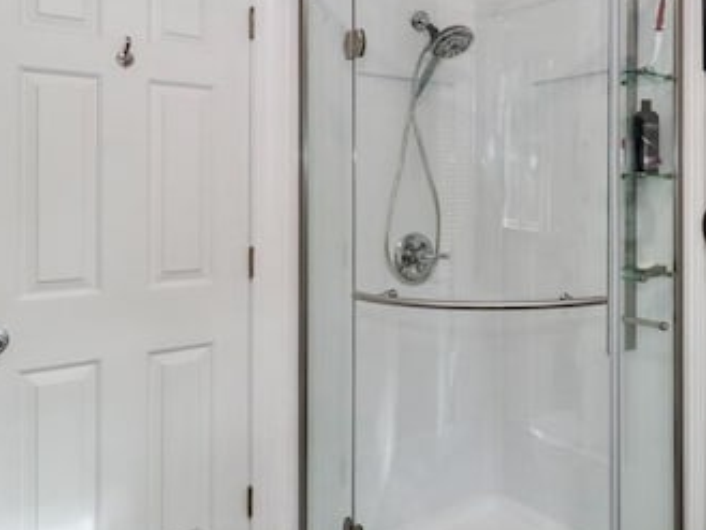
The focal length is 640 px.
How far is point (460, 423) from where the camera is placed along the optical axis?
7.03 feet

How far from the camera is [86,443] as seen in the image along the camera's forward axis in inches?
75.3

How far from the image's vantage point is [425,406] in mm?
2110

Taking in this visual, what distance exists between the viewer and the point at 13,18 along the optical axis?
1.68 metres

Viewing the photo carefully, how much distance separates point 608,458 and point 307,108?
1.40m

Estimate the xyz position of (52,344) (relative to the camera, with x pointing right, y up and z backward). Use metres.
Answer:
(-0.78, -0.20, -1.84)

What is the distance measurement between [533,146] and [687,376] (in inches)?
33.6

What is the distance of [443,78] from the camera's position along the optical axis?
1.90 m

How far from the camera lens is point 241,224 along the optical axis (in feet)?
6.70

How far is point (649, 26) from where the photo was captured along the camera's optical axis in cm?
174

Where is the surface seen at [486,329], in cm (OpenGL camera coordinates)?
(43, -20, -201)

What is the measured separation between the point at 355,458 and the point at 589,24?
1474mm

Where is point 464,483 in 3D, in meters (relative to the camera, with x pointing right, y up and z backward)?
(0.38, -0.71, -2.17)

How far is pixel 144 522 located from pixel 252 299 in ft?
2.24

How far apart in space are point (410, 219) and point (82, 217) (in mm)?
917

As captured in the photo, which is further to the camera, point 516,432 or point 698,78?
point 516,432

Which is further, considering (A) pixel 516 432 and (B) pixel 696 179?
(A) pixel 516 432

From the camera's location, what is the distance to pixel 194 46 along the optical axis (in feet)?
6.26

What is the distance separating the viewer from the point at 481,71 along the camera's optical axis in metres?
1.85

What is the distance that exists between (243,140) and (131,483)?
1.03 metres
